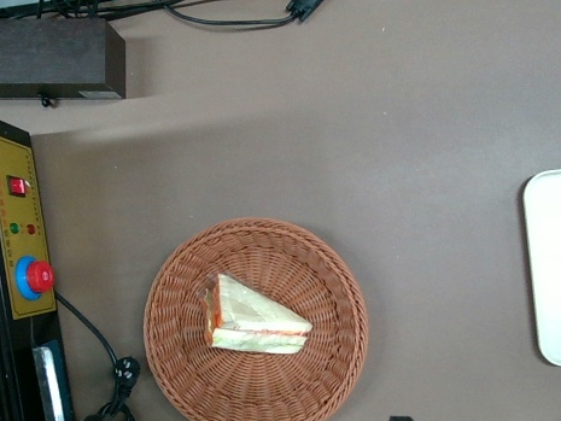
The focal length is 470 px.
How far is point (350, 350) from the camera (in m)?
0.608
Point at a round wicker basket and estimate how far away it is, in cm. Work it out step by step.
Position in the image: (177, 376)
Opposite edges: (144, 330), (367, 330)
Apparent size = 367 - 144 = 223 px
Actual size ≈ 29.0 cm
Distance = focal length * actual size / apparent size = 470 * 29.0 / 223 = 61.1 cm
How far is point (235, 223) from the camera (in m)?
0.598
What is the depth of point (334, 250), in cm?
64.9
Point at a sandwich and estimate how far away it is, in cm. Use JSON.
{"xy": [253, 319], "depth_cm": 55.4}
